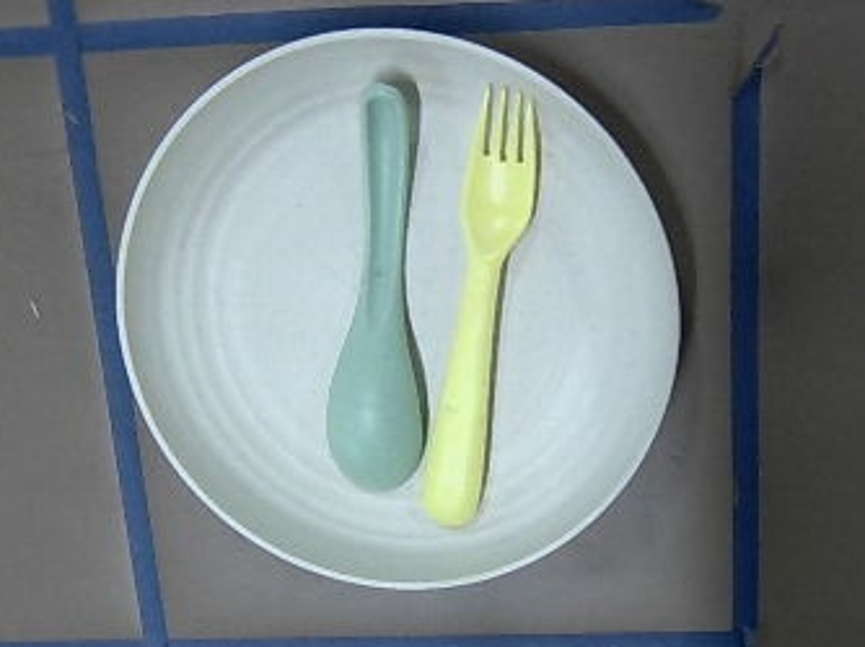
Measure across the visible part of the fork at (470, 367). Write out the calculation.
Physical span: about 15.9 cm
Edge pixels: (444, 523), (516, 94)
Apparent span = sqrt((516 - 444)^2 + (523 - 94)^2) = 435 px
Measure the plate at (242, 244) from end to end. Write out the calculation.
Physical span: about 20.1 cm
Edge pixels: (117, 307), (677, 307)
Apparent span = 677 - 117 = 560 px
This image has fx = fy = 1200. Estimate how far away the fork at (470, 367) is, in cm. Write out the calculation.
Distance = focal length * physical span / apparent span = 1200 * 15.9 / 435 = 43.9 cm
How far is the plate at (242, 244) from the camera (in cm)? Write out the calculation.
Distance = focal length * physical span / apparent span = 1200 * 20.1 / 560 = 43.1 cm
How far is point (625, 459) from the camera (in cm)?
44.5
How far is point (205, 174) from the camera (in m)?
0.427
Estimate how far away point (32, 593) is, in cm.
49.2
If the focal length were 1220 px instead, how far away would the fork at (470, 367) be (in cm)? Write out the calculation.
Distance = focal length * physical span / apparent span = 1220 * 15.9 / 435 = 44.6 cm
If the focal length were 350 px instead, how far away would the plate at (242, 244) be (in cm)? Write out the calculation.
Distance = focal length * physical span / apparent span = 350 * 20.1 / 560 = 12.6 cm
